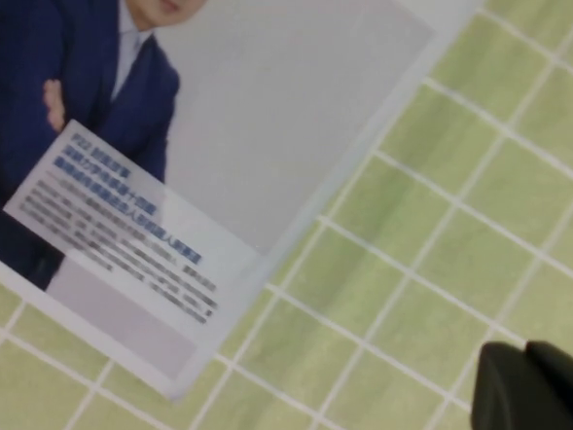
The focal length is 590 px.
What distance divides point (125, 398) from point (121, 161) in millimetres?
111

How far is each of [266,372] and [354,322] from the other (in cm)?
4.8

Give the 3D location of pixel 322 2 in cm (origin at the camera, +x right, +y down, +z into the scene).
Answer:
(1.7, -10.0, 28.1)

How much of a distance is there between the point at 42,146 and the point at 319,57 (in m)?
0.13

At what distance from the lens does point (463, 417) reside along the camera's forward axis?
28.6cm

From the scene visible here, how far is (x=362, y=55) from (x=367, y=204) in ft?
0.23

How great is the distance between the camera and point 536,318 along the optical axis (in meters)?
0.29

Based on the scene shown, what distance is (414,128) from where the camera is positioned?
28.5 cm

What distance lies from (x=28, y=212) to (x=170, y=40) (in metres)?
0.10

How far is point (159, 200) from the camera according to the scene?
275 mm

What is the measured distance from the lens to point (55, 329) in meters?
0.27

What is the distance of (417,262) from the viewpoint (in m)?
0.28

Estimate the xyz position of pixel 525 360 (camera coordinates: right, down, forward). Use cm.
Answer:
(4.2, 2.6, 10.5)

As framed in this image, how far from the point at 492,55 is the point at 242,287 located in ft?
0.54

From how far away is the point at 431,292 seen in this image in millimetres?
285

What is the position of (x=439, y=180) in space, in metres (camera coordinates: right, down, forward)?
(0.074, -0.017, 0.286)

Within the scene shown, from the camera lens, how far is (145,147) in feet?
0.90

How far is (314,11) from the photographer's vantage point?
28.0 cm
